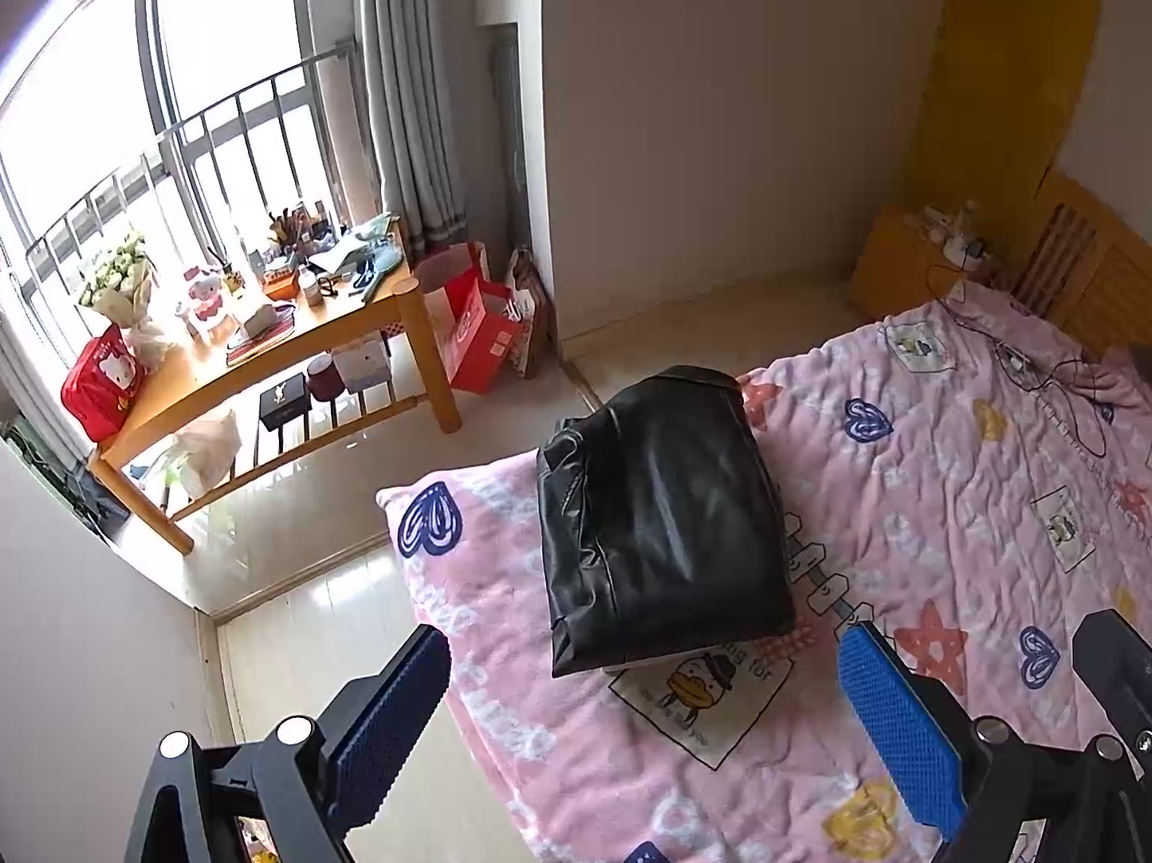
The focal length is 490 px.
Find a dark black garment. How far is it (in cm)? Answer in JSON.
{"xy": [658, 504], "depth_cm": 61.5}
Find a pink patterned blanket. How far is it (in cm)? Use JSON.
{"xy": [977, 489], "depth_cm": 78.5}
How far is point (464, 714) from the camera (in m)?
0.552
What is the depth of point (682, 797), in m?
0.495
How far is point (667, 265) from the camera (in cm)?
153.0
